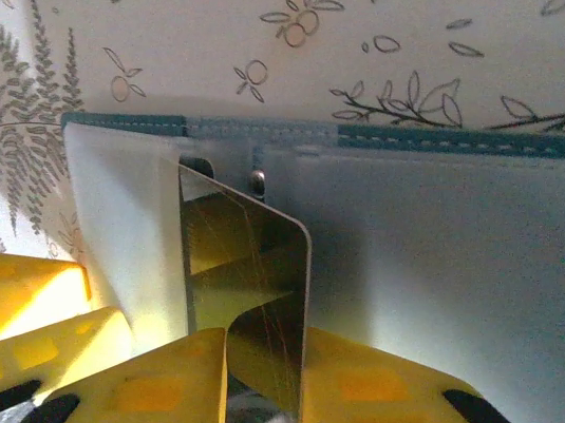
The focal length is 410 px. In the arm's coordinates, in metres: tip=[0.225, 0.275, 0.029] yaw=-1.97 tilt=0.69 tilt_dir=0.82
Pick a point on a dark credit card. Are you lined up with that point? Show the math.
Dark credit card: pixel (241, 255)
Where the gripper would land if lowered vertically: (261, 346)
Error right in the image: about -0.008 m
Error up in the image: about 0.019 m
Image right, in the arm's axes = (cos(yaw), sin(yaw)) = (cos(-1.97), sin(-1.97)) = (-0.389, -0.921)
Image up, in the arm's axes = (-sin(yaw), cos(yaw)) = (0.921, -0.389)
Move = error right * image right + error up * image up = -0.008 * (-0.389, -0.921) + 0.019 * (0.921, -0.389) = (0.021, 0.000) m
Goal = tip + move = (0.225, 0.275) + (0.021, 0.000) = (0.246, 0.275) m
Length of the move = sqrt(0.021^2 + 0.000^2) = 0.021 m
Lined up (within 0.02 m)? 0.021 >= 0.02, so no
